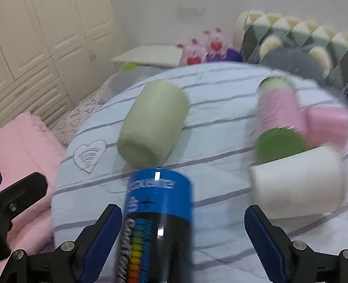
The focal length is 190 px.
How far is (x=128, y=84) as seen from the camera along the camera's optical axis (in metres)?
1.179

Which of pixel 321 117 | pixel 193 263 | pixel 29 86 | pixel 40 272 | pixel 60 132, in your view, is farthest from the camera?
pixel 29 86

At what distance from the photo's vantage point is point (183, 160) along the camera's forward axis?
9.68 inches

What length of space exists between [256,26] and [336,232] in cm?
104.2

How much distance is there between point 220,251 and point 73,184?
21.1cm

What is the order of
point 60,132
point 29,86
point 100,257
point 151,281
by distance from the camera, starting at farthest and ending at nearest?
1. point 29,86
2. point 60,132
3. point 151,281
4. point 100,257

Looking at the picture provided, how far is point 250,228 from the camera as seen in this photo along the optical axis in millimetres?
99

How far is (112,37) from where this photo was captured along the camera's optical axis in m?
1.775

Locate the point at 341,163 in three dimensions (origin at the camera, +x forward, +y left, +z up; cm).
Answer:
(11.8, -14.5, -1.5)

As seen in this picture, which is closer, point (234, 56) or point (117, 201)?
point (117, 201)

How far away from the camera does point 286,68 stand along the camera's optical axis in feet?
2.317

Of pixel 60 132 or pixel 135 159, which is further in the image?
pixel 60 132

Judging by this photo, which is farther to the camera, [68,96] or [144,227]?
[68,96]

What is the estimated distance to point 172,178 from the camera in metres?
0.157

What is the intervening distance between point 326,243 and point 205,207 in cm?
14.0

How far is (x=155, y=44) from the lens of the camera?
162.9cm

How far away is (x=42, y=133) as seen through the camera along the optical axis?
810mm

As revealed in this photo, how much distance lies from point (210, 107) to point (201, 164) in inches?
4.93

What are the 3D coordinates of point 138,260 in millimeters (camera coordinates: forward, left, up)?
(108, 25, -78)

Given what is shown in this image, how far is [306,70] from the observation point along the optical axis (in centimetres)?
65.1

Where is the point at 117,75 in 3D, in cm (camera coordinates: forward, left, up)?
(128.6, 40.3, 47.6)

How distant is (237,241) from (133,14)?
1957 millimetres

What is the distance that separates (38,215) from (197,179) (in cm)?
60.6
